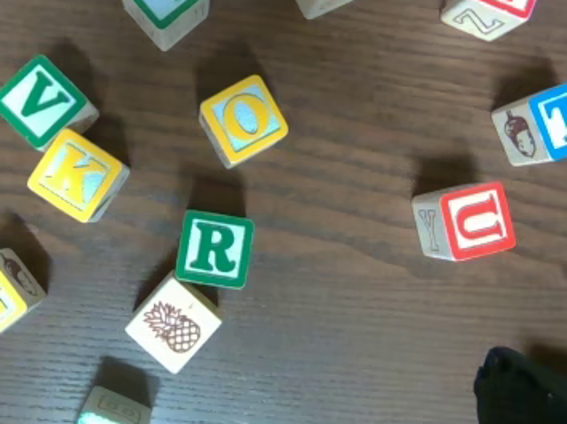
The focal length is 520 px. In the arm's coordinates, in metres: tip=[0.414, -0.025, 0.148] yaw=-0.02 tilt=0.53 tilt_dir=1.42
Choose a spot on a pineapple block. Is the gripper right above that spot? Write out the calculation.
Pineapple block: pixel (176, 320)
Where the gripper would land: (195, 294)
Offset right in the image: about -0.008 m
Offset up in the image: about -0.011 m
Image right, in the arm's axes = (cos(yaw), sin(yaw)) = (cos(-0.02), sin(-0.02)) = (1.000, -0.020)
Image up, in the arm's axes = (-sin(yaw), cos(yaw)) = (0.020, 1.000)
Move = offset right * image right + offset up * image up = -0.008 * (1.000, -0.020) + (-0.011) * (0.020, 1.000) = (-0.008, -0.011) m
New position = tip + move = (0.414, -0.025) + (-0.008, -0.011) = (0.406, -0.036) m
Length of the move = sqrt((-0.008)^2 + (-0.011)^2) = 0.014 m
Lined up (within 0.02 m)? 0.014 < 0.02, so yes
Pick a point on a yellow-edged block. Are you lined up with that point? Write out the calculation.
Yellow-edged block: pixel (77, 178)
Where the gripper would land: (195, 294)
Offset right in the image: about -0.050 m
Offset up in the image: about 0.048 m
Image right, in the arm's axes = (cos(yaw), sin(yaw)) = (cos(-0.02), sin(-0.02)) = (1.000, -0.020)
Image up, in the arm's axes = (-sin(yaw), cos(yaw)) = (0.020, 1.000)
Move = offset right * image right + offset up * image up = -0.050 * (1.000, -0.020) + 0.048 * (0.020, 1.000) = (-0.049, 0.049) m
New position = tip + move = (0.414, -0.025) + (-0.049, 0.049) = (0.365, 0.024) m
Length of the move = sqrt((-0.049)^2 + 0.049^2) = 0.069 m
Lined up (within 0.02 m)? 0.069 >= 0.02, so no
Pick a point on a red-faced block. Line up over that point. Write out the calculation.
Red-faced block: pixel (462, 215)
Where the gripper would land: (195, 294)
Offset right in the image: about 0.116 m
Offset up in the image: about 0.035 m
Image right, in the arm's axes = (cos(yaw), sin(yaw)) = (cos(-0.02), sin(-0.02)) = (1.000, -0.020)
Image up, in the arm's axes = (-sin(yaw), cos(yaw)) = (0.020, 1.000)
Move = offset right * image right + offset up * image up = 0.116 * (1.000, -0.020) + 0.035 * (0.020, 1.000) = (0.117, 0.033) m
New position = tip + move = (0.414, -0.025) + (0.117, 0.033) = (0.531, 0.008) m
Length of the move = sqrt(0.117^2 + 0.033^2) = 0.122 m
Lined up before the move (within 0.02 m)? 0.122 >= 0.02, so no
